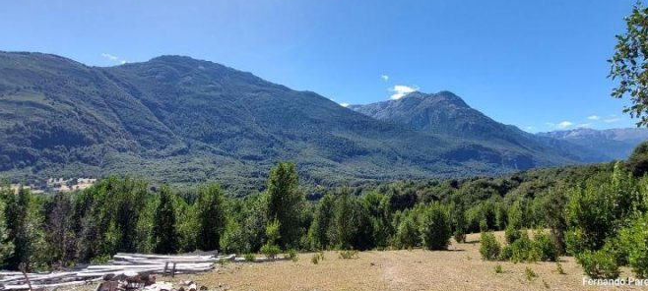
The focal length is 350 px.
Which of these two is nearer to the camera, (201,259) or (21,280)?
(21,280)

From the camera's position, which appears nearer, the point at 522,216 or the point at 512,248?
the point at 512,248

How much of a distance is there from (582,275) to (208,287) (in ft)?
58.7

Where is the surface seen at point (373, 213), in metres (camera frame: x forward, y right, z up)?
(77.33, 10.98, -15.10)

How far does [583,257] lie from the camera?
16195 mm

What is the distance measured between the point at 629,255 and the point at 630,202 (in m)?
10.0

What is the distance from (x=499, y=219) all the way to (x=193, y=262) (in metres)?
60.9

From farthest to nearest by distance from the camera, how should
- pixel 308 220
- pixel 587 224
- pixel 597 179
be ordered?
1. pixel 308 220
2. pixel 597 179
3. pixel 587 224

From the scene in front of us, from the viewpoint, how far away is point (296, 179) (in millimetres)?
39530

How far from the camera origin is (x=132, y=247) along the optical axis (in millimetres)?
44770

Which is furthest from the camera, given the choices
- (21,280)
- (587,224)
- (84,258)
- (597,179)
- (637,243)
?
(597,179)

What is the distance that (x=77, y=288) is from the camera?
1715 centimetres

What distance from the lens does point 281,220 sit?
38.9 meters

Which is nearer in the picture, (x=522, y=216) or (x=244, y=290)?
(x=244, y=290)

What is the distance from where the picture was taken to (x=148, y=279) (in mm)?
17212

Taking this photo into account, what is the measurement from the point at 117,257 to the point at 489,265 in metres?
24.6

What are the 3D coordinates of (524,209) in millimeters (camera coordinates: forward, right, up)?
(61721, 35542, -11436)

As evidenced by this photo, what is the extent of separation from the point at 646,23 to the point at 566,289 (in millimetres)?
11668

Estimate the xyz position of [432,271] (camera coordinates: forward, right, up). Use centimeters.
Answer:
(1964, 613, -713)

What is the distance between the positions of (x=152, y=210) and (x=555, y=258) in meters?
43.4

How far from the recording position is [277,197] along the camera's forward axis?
38909 mm

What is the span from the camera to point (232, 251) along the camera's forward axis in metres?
37.7

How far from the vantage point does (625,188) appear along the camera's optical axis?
2272 centimetres
